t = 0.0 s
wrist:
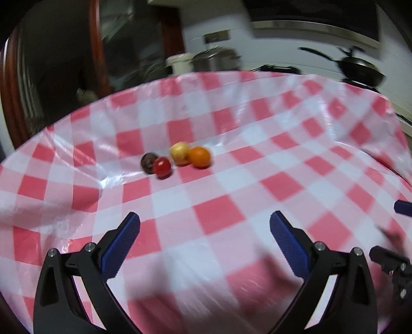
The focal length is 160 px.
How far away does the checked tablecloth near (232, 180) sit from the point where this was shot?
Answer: approx. 257 mm
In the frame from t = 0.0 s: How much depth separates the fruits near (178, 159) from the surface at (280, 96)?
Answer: approx. 80 mm
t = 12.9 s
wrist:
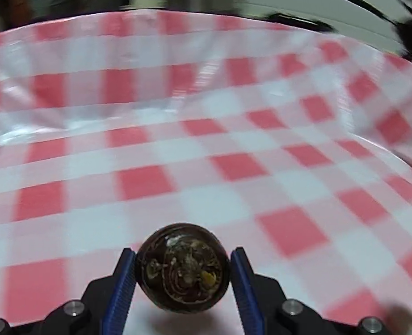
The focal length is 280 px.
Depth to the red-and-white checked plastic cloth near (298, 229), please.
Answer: approx. 240 mm
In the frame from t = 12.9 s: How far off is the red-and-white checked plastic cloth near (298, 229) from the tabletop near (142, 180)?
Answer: approx. 165 mm
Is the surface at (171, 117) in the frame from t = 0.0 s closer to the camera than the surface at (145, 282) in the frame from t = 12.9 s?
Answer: no
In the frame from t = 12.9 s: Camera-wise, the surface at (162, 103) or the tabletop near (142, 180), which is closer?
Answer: the tabletop near (142, 180)
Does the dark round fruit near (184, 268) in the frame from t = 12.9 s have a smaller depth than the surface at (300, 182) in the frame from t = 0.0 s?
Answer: yes
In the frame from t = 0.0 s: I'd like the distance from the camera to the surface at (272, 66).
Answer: approx. 634 mm
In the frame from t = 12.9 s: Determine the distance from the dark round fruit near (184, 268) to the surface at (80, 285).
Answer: approx. 118 mm
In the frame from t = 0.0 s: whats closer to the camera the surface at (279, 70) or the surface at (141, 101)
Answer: the surface at (141, 101)
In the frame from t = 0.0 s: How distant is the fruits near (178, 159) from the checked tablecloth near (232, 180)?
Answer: approx. 110 mm
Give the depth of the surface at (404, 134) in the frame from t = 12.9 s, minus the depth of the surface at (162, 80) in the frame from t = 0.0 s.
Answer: 88 mm
